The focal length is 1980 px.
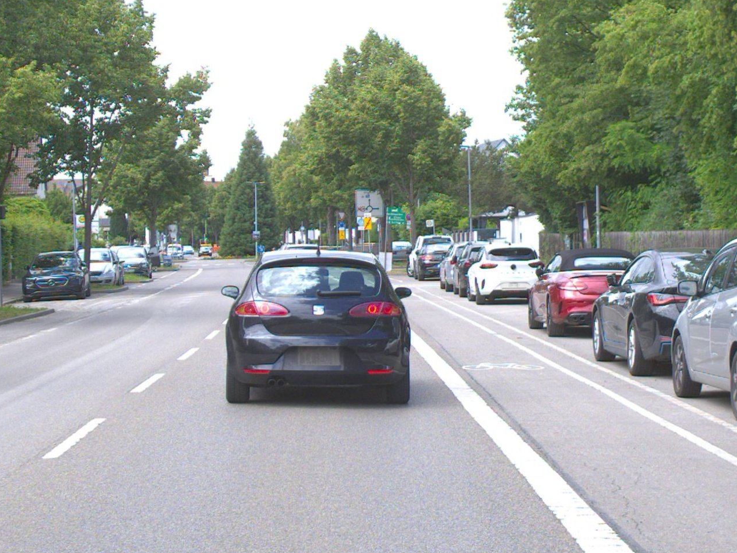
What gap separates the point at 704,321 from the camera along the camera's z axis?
19.3 m

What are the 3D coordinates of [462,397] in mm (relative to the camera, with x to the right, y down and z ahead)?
(927, 1187, 19624)

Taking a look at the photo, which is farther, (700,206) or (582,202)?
(582,202)

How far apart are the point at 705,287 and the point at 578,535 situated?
880cm

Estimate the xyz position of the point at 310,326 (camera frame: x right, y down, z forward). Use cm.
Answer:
(-52, 43, 1749)

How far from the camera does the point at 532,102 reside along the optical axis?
70224mm

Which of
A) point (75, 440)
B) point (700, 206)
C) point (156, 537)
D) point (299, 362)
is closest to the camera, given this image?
point (156, 537)

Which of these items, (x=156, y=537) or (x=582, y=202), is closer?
(x=156, y=537)

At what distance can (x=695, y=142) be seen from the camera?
46.8m

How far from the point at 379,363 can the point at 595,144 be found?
3956 cm

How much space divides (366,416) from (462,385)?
11.9 ft

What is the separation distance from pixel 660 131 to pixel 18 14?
18833 mm

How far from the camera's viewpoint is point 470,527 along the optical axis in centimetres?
1069

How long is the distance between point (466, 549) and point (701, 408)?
8791 millimetres

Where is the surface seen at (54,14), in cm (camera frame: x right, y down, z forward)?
(-632, -523, 3986)

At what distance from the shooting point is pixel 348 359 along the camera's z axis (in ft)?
57.3

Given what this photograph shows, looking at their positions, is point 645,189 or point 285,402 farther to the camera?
point 645,189

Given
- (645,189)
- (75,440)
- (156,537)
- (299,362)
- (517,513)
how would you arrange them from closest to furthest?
(156,537), (517,513), (75,440), (299,362), (645,189)

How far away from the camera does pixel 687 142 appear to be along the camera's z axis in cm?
4657

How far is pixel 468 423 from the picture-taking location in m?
16.8

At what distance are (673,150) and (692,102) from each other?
12.8m

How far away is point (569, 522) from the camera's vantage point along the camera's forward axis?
35.8ft

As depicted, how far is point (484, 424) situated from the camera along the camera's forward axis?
16.6 meters
